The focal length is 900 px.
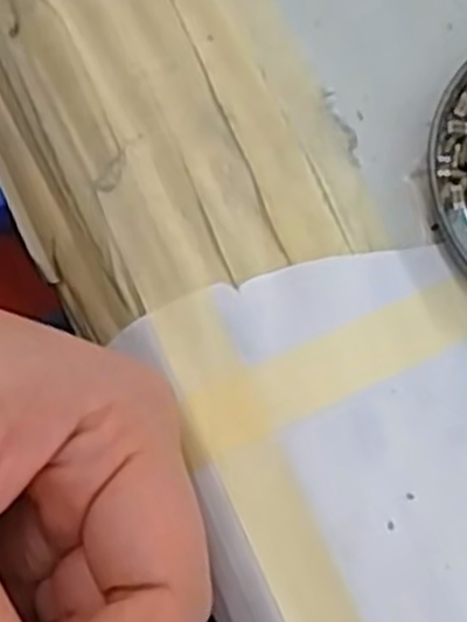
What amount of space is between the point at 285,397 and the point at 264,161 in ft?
0.182

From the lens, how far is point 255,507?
0.634ft

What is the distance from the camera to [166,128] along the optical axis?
0.215 meters

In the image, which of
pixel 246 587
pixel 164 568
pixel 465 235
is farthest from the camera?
pixel 465 235

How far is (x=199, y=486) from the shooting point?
0.196 meters

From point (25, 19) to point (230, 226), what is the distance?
72 mm

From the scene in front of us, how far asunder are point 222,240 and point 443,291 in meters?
0.052

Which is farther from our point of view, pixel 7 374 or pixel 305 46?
pixel 305 46

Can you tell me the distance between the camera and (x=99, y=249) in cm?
21.2

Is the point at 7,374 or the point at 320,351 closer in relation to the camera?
the point at 7,374

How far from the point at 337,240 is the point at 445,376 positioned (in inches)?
1.57

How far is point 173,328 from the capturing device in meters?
0.205

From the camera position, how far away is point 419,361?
20.2 cm

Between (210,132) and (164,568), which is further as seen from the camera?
(210,132)

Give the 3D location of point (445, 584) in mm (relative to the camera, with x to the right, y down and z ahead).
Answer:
(45, 58, 187)

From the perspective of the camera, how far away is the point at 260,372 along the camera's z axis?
20.1 centimetres

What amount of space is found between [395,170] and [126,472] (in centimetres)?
10.1

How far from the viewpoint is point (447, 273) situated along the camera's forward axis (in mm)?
209

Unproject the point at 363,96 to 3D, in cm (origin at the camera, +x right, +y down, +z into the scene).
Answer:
(3.2, -5.2, 22.3)

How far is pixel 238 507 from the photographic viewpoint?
19.3 centimetres

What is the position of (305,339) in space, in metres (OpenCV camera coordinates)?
(0.016, 0.006, 0.203)

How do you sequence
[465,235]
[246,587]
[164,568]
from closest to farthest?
[164,568] < [246,587] < [465,235]

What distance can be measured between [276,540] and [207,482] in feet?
0.064
